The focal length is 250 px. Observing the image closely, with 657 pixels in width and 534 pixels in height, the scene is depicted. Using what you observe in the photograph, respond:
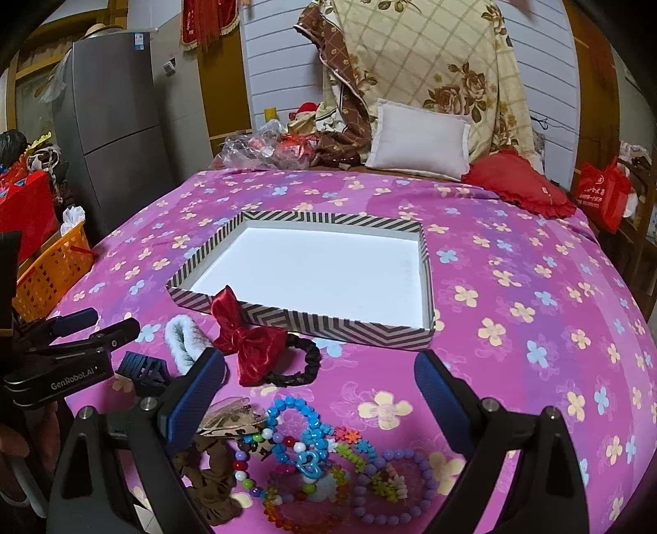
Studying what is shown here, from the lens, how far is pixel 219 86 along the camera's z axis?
3.444 ft

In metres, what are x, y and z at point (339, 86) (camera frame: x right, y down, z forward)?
(0.091, -0.790, 0.791)

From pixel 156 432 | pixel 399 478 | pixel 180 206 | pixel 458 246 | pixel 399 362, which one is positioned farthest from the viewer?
pixel 180 206

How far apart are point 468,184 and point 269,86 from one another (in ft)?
3.536

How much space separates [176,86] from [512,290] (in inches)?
79.44

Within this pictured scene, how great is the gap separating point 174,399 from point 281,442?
0.440 feet

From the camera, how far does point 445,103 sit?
76.4cm

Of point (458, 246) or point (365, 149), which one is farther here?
point (365, 149)

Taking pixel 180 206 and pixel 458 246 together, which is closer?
pixel 458 246

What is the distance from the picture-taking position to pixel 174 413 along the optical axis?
0.209 feet

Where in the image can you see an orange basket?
(54, 271)

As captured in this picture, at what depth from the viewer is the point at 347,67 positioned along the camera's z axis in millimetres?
723

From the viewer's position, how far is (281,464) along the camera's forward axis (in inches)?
6.21

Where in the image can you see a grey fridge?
(116,123)

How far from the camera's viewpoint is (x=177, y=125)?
131.1cm

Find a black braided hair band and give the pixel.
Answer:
(303, 366)

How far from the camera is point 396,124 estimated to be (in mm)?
844

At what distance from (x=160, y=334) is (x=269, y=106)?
129.0cm

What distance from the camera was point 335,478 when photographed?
0.149 meters

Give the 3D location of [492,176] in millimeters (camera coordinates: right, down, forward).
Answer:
(560, -335, 608)
